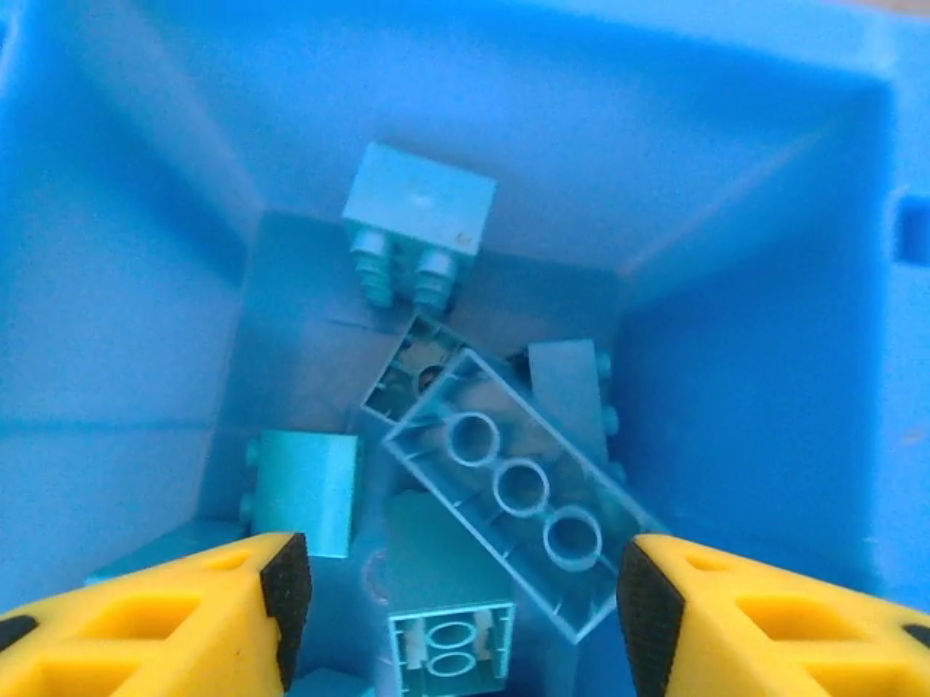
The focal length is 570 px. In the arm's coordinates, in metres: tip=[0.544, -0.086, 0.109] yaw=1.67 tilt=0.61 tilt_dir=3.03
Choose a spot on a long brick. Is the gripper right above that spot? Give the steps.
Long brick: pixel (509, 487)
Going straight down, the gripper lands at: (434, 511)
Offset right in the image ≈ 0.017 m
Offset up in the image ≈ 0.008 m
Image right, in the arm's axes = (cos(yaw), sin(yaw)) = (cos(1.67), sin(1.67)) = (-0.099, 0.995)
Image up, in the arm's axes = (-sin(yaw), cos(yaw)) = (-0.995, -0.099)
Move = offset right · image right + offset up · image up = 0.017 · (-0.099, 0.995) + 0.008 · (-0.995, -0.099) = (-0.010, 0.016) m
Goal = tip + move = (0.544, -0.086) + (-0.010, 0.016) = (0.534, -0.070) m
Length of the move = √((-0.010)² + 0.016²) = 0.019 m
Lined up (within 0.02 m)? 0.019 < 0.02, so yes
